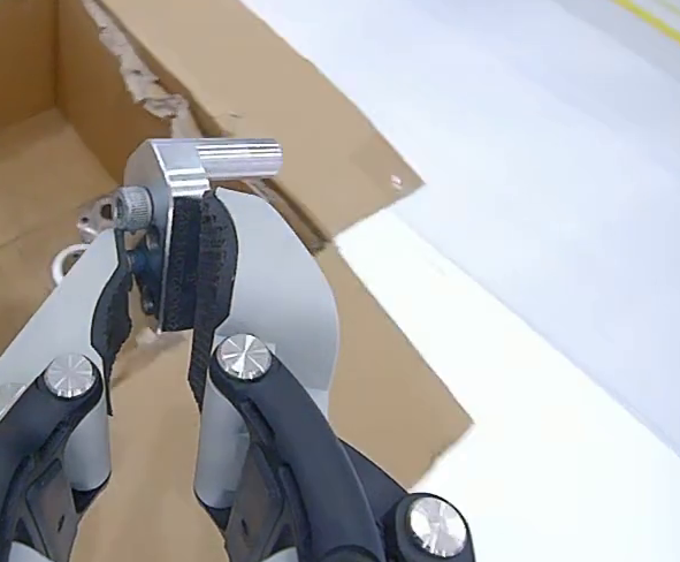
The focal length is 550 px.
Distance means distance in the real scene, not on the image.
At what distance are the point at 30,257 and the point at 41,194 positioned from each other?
0.221 feet

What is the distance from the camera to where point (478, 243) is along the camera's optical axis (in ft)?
5.09

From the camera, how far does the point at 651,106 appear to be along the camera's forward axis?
7.158ft

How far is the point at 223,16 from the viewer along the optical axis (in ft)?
1.35

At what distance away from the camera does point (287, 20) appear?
1705mm

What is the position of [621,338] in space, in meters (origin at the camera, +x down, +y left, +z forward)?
(0.142, -0.672, 1.586)

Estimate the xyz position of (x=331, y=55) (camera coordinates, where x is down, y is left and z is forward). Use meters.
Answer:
(-0.680, 0.033, 1.698)

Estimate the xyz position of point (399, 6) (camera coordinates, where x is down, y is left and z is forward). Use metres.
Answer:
(-0.942, -0.201, 1.949)

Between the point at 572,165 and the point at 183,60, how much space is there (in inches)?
66.42

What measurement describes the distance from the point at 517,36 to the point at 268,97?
78.46 inches

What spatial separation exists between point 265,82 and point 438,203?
3.964ft

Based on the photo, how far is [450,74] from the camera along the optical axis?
1.86 m

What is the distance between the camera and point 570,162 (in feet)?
6.09

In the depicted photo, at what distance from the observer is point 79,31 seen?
0.40 meters

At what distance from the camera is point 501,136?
1.80 m

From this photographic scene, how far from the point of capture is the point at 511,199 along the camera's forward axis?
167.8cm
